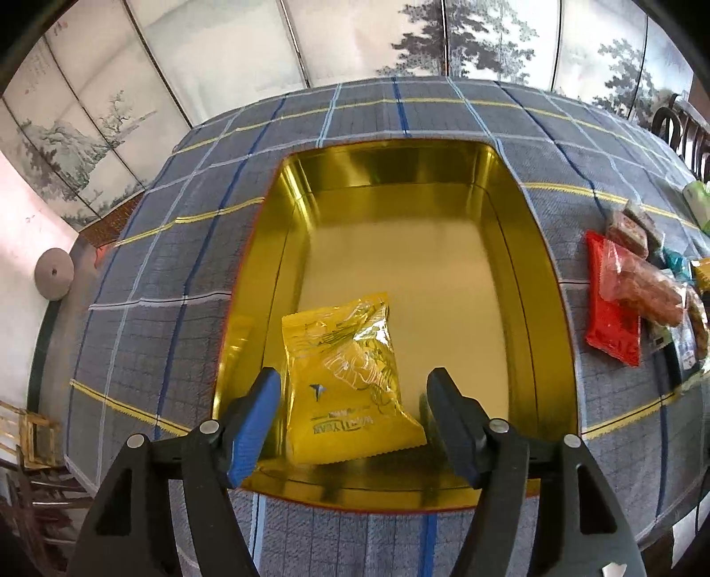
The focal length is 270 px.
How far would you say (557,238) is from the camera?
180mm

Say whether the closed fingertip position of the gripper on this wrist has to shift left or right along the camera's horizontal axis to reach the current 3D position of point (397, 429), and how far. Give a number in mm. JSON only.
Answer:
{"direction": "right", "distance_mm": 23}

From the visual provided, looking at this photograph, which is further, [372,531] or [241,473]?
[372,531]

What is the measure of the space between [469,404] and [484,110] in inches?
15.81

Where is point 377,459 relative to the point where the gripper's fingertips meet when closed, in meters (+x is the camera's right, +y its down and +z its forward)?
(0.014, 0.055, 0.007)

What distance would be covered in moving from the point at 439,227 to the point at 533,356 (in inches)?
4.72

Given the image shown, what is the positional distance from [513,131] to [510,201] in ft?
0.662

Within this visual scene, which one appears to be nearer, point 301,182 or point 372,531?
point 372,531

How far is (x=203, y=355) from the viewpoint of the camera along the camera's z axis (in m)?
0.183

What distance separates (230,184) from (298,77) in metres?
0.790

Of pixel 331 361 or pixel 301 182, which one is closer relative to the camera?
pixel 331 361

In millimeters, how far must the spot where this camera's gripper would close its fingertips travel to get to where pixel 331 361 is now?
22

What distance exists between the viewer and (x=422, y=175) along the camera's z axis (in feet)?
0.709

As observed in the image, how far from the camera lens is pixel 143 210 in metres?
0.319

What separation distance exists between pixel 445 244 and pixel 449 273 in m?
0.026

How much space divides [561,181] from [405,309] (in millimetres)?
230

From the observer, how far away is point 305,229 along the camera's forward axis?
8.85 inches

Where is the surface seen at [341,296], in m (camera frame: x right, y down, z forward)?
(-0.009, -0.003, 0.191)

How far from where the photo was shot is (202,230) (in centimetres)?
25.4

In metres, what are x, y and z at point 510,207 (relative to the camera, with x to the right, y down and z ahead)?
(0.112, -0.067, 0.164)

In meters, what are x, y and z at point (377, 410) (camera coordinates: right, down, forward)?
(0.012, 0.056, 0.133)

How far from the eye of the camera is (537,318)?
13.9cm

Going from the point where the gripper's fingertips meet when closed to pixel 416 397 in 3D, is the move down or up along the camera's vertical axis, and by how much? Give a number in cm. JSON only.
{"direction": "down", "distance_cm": 2.2}

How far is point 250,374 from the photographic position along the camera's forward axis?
154 mm

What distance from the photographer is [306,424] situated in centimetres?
13.3

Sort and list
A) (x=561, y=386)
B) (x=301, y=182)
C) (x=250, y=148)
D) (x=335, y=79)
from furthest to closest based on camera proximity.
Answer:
(x=335, y=79), (x=250, y=148), (x=301, y=182), (x=561, y=386)

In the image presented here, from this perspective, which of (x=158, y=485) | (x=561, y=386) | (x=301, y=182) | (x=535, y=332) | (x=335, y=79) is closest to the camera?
(x=158, y=485)
